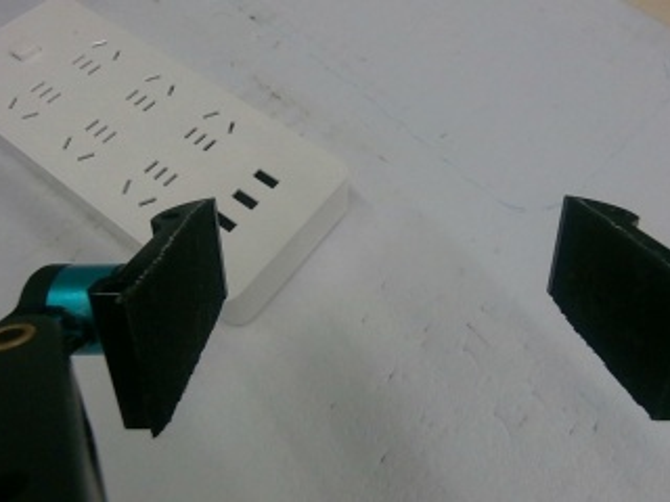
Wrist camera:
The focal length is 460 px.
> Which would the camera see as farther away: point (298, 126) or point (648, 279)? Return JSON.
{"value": "point (298, 126)"}
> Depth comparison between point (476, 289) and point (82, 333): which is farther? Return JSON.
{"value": "point (476, 289)"}
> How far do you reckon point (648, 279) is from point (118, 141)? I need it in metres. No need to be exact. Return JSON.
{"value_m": 0.22}
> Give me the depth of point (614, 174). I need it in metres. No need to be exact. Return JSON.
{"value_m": 0.24}
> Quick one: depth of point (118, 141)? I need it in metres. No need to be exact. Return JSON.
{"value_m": 0.22}
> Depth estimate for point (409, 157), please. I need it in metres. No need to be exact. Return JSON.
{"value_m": 0.25}
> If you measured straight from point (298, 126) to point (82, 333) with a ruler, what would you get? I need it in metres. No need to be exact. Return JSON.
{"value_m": 0.20}
